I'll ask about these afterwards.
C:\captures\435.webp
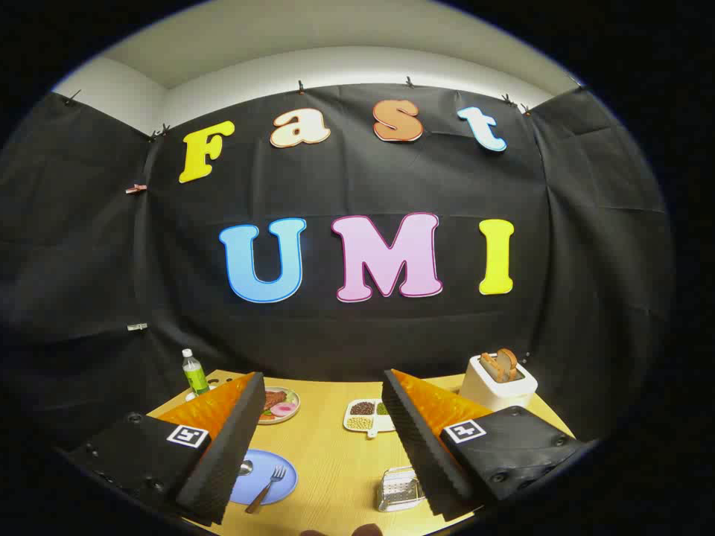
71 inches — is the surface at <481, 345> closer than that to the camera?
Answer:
yep
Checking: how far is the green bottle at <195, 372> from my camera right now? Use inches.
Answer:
The green bottle at <195, 372> appears at a camera distance of 21.7 inches.
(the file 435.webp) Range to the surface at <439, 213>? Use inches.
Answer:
Relative to the camera, the surface at <439, 213> sits at a depth of 30.2 inches.
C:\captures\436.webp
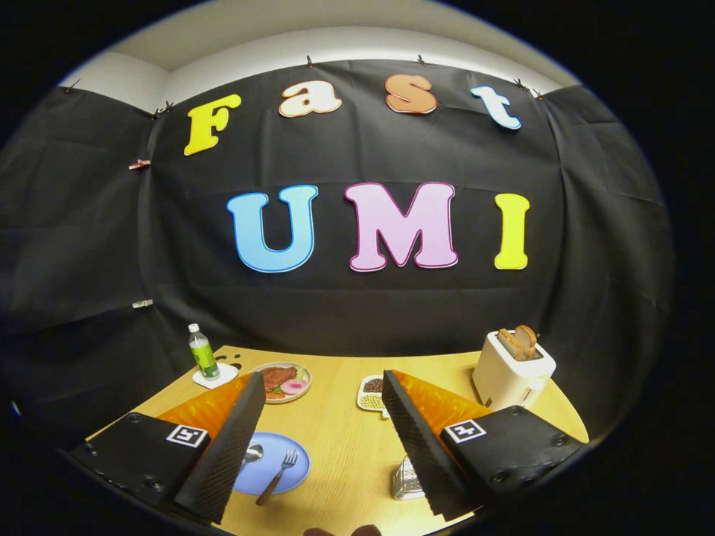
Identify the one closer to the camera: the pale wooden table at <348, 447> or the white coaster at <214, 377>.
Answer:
Between the white coaster at <214, 377> and the pale wooden table at <348, 447>, the nearer to the camera turns out to be the pale wooden table.
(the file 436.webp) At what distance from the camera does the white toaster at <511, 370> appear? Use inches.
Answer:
From the look of it, the white toaster at <511, 370> is 14.8 inches from the camera.
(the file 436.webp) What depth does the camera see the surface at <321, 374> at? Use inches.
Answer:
Looking through the camera, the surface at <321, 374> is about 26.8 inches away.
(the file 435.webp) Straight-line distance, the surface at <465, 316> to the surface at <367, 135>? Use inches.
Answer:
The segment joining the surface at <465, 316> and the surface at <367, 135> has a length of 31.8 inches.
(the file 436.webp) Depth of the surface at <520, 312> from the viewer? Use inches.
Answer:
The distance from the camera to the surface at <520, 312> is 29.6 inches.
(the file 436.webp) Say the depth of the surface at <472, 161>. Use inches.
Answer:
From the lens, the surface at <472, 161> is about 26.9 inches away.
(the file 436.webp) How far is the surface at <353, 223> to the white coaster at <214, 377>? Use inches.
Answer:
Straight-line distance, the surface at <353, 223> to the white coaster at <214, 377>: 27.9 inches.
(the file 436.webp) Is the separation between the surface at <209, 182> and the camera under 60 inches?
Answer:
yep
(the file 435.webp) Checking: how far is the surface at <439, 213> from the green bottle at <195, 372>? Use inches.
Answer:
The vector from the surface at <439, 213> to the green bottle at <195, 372> has a length of 38.2 inches.
